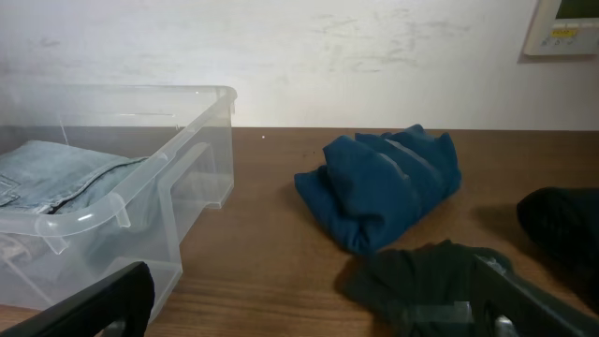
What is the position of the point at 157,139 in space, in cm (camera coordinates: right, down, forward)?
(-20.2, -4.0, 44.0)

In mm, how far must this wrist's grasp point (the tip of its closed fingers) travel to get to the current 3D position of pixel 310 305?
197

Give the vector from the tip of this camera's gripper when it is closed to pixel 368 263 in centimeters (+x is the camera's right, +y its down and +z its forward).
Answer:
(6.4, 5.2, 17.7)

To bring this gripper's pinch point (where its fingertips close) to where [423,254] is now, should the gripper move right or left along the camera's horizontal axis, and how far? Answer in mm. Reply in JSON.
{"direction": "right", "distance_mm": 115}

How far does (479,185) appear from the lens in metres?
0.42

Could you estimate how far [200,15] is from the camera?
535mm

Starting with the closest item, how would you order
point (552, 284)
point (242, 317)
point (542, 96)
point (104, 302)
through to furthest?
point (104, 302), point (242, 317), point (552, 284), point (542, 96)

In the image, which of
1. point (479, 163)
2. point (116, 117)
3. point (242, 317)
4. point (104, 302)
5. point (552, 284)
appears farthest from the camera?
point (479, 163)

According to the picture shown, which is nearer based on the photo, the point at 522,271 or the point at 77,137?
the point at 522,271

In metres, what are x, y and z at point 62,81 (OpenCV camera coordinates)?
(-0.489, -0.178, 0.626)

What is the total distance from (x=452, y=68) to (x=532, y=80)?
14.3 cm

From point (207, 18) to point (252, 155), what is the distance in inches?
10.19

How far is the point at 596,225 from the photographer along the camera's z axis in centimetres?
25.7

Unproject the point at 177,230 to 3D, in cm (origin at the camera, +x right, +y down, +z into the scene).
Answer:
(-12.6, 6.7, 32.0)

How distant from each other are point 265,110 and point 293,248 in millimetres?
354

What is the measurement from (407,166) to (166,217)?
0.856ft

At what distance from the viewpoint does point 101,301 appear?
71 mm

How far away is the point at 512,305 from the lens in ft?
0.23

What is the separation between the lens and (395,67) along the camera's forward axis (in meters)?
0.55

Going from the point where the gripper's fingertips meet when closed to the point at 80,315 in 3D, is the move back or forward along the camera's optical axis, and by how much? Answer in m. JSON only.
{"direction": "back", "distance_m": 0.030}

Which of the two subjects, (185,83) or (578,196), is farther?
(185,83)

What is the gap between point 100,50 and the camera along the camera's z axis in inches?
23.03

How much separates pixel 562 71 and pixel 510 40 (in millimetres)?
114

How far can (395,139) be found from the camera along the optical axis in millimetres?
403

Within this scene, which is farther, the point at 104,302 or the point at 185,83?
the point at 185,83

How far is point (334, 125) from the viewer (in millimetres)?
617

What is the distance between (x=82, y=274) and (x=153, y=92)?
0.27 meters
